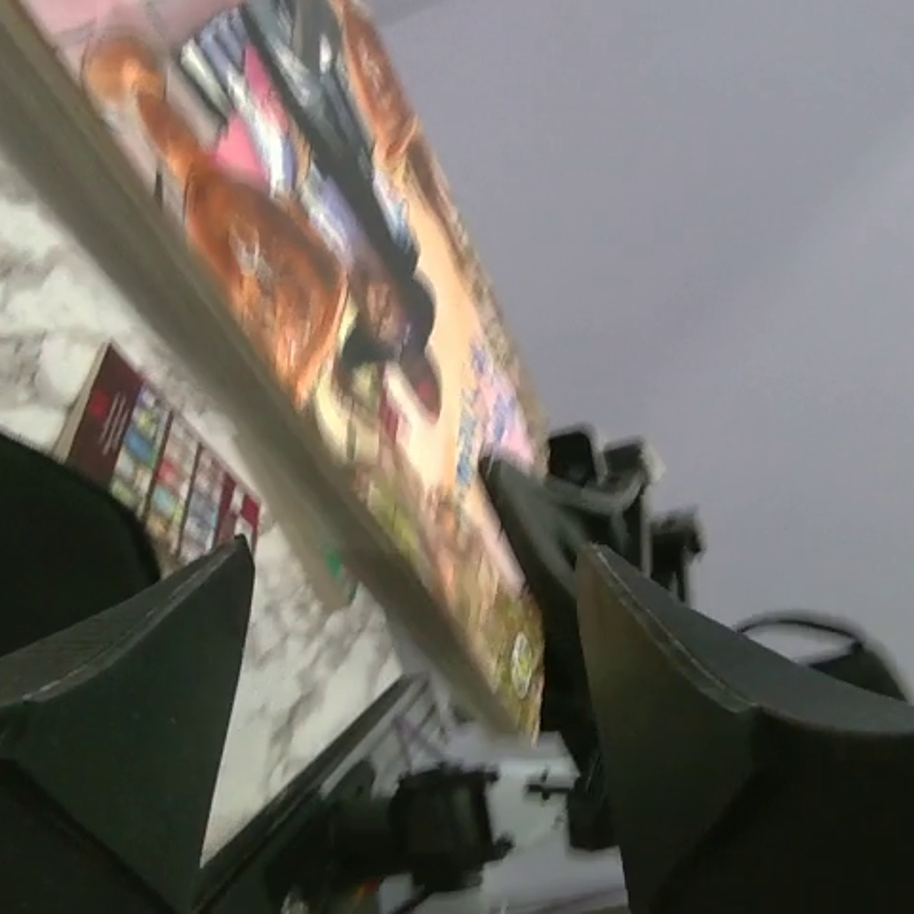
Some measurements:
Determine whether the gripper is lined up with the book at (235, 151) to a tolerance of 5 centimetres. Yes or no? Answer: no
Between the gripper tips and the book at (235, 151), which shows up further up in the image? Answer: the book at (235, 151)
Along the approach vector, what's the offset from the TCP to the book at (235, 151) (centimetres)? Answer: 3.6 centimetres
